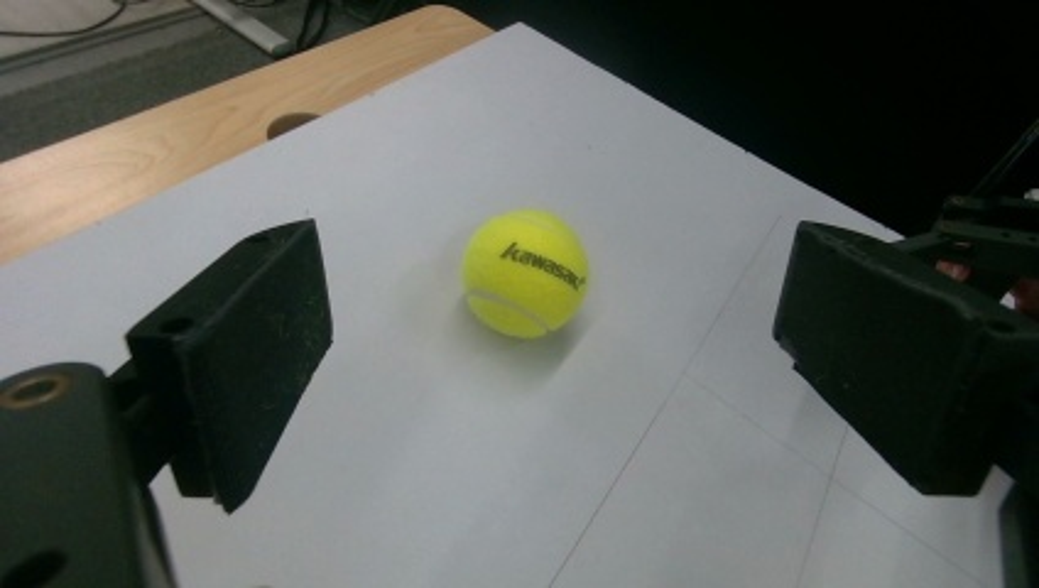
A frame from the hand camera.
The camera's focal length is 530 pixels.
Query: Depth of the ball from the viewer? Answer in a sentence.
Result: Looking through the camera, the ball is about 9.9 inches away.
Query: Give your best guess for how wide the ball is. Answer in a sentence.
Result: The ball is approximately 2.5 inches in width.
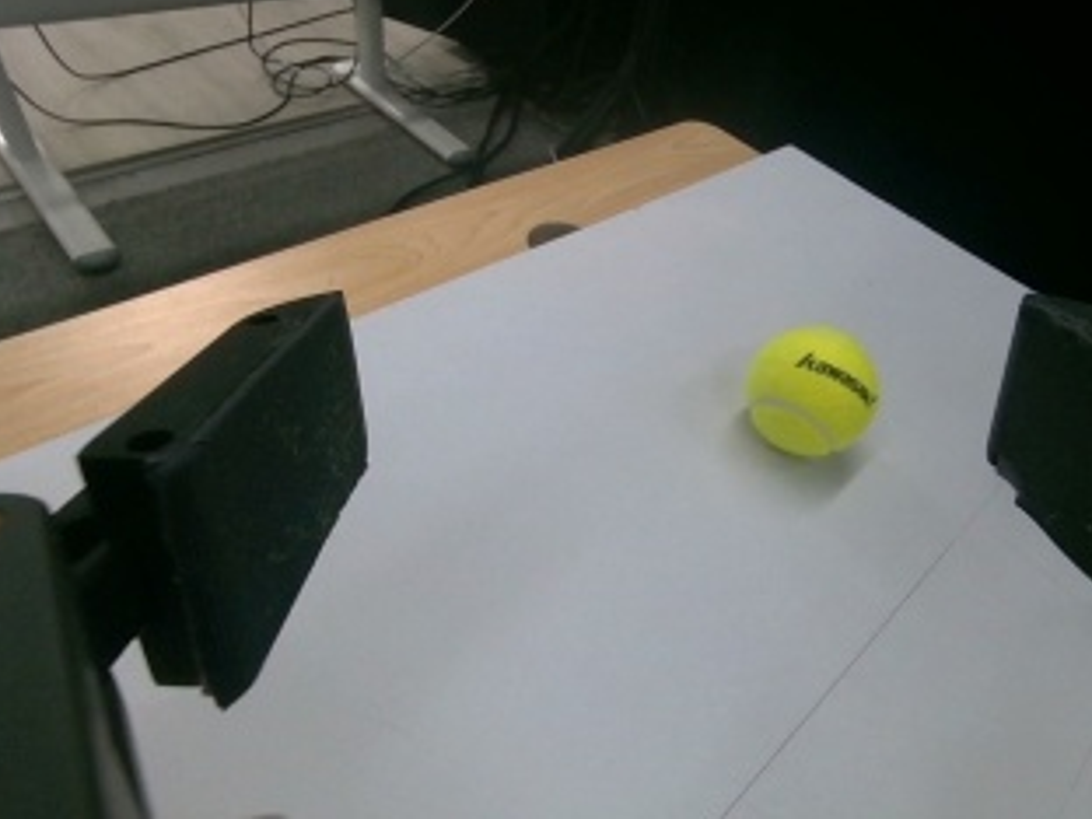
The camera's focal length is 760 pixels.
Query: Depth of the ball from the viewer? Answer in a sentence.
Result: Looking through the camera, the ball is about 14.3 inches away.
